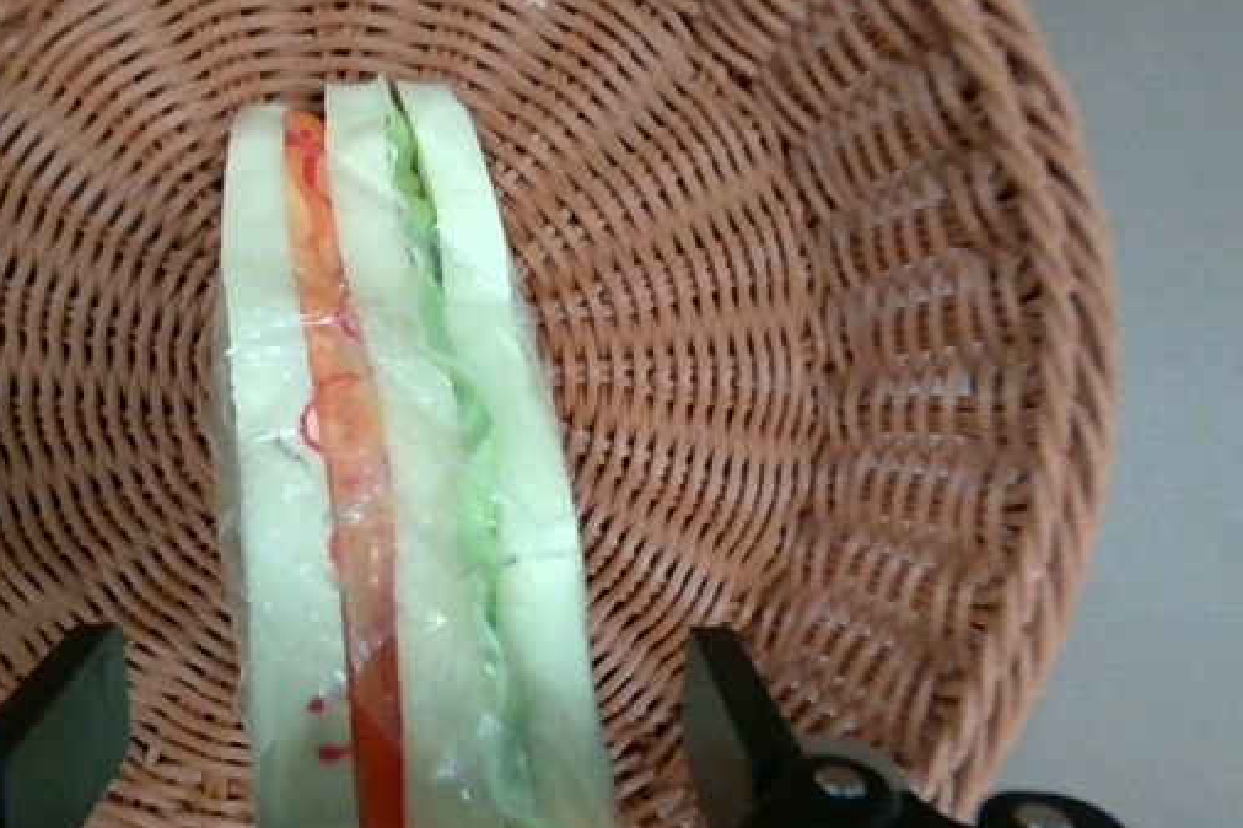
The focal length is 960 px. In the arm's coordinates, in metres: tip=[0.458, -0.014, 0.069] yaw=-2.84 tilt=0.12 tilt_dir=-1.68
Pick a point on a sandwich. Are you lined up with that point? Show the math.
Sandwich: pixel (394, 573)
Where the gripper would land: (412, 644)
Gap right in the image ≈ -0.001 m
Gap up in the image ≈ 0.022 m
Image right, in the arm's axes = (cos(yaw), sin(yaw)) = (cos(-2.84), sin(-2.84)) = (-0.955, -0.297)
Image up, in the arm's axes = (-sin(yaw), cos(yaw)) = (0.297, -0.955)
Move = gap right * image right + gap up * image up = -0.001 * (-0.955, -0.297) + 0.022 * (0.297, -0.955) = (0.007, -0.021) m
New position = tip + move = (0.458, -0.014) + (0.007, -0.021) = (0.465, -0.035) m
Distance to move = sqrt(0.007^2 + (-0.021)^2) = 0.022 m
Lined up (within 0.02 m)? 0.022 >= 0.02, so no
